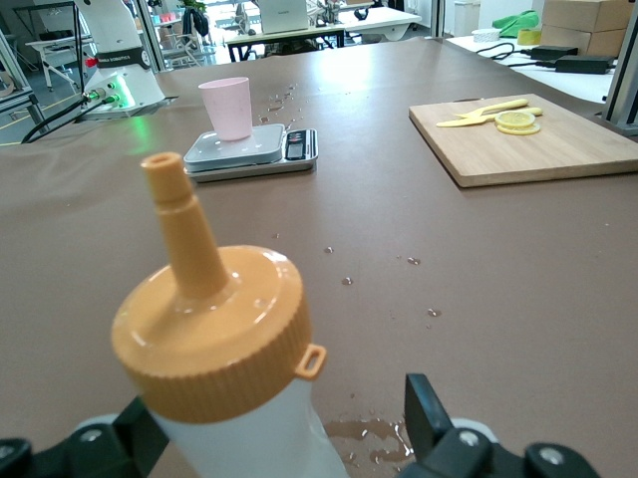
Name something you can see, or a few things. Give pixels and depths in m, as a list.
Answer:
- small puddle (364, 433): 0.231 m

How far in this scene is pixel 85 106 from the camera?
3.328ft

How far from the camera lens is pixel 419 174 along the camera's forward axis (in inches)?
20.49

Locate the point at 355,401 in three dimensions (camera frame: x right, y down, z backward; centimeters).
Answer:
(2.2, 10.5, -24.9)

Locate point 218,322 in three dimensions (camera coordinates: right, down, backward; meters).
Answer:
(-0.024, 0.019, -0.091)

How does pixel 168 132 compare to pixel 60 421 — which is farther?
pixel 168 132

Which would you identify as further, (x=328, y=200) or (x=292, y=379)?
(x=328, y=200)

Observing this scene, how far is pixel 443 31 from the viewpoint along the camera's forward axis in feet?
5.360

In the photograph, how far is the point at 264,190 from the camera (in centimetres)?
53.2

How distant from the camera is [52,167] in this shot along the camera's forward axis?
71.2 centimetres

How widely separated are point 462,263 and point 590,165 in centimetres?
24.8

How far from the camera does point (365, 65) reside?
1.251 meters

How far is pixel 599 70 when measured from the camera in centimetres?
85.3

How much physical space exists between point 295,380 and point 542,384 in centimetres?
21.6

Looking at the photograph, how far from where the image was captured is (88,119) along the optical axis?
40.11 inches

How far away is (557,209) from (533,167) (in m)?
0.078

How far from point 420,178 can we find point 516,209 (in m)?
0.132

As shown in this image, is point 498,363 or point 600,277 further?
point 600,277
